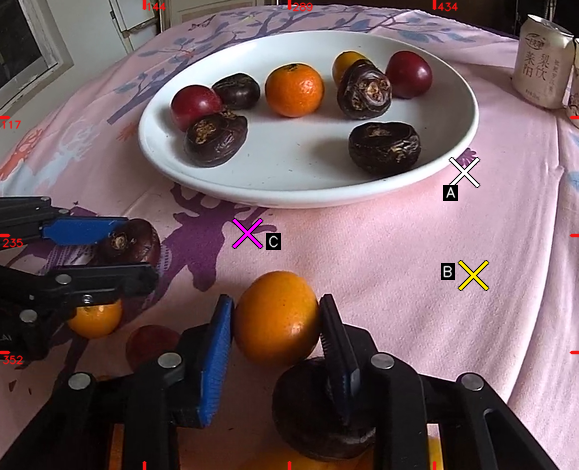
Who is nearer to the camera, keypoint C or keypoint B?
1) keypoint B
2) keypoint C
1
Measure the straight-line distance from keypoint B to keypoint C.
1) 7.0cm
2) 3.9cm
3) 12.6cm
3
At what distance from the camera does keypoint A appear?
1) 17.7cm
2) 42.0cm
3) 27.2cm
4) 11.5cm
1
